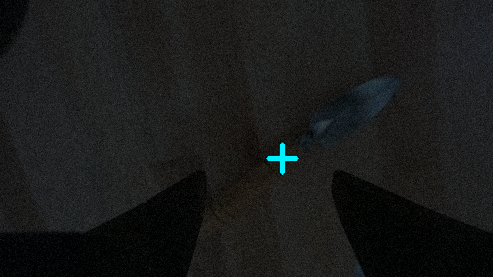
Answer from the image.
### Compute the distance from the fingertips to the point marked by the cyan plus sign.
Roughly 0.08 meters.

